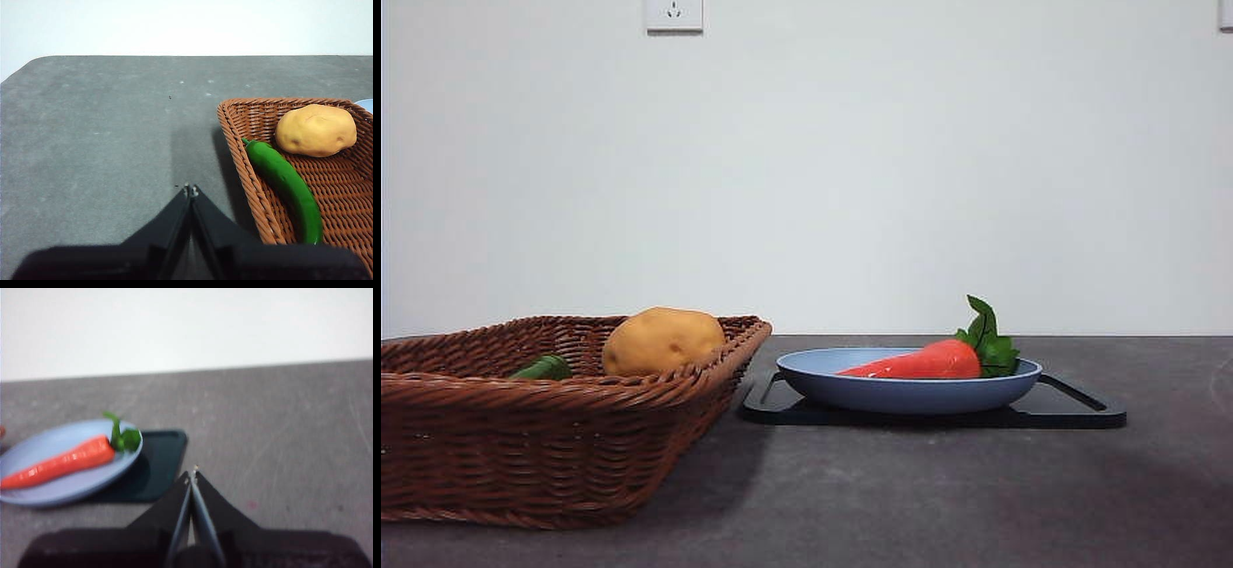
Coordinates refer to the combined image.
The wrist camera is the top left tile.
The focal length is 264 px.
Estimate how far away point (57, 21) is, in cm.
66.5
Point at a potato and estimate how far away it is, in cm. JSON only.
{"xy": [316, 130], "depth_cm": 30.0}
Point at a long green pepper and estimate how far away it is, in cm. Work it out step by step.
Pixel: (285, 184)
Edges: (276, 193), (301, 178)
Apparent size = √((301 - 276)² + (193 - 178)²) = 29 px
Actual size ≈ 3.1 cm
Depth = focal length · actual size / apparent size = 264 · 3.1 / 29 = 28.2 cm
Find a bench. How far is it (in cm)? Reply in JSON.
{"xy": [105, 133], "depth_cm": 39.2}
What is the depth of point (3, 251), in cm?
22.8
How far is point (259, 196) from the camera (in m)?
0.205
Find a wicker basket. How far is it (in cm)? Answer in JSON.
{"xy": [232, 125], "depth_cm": 29.6}
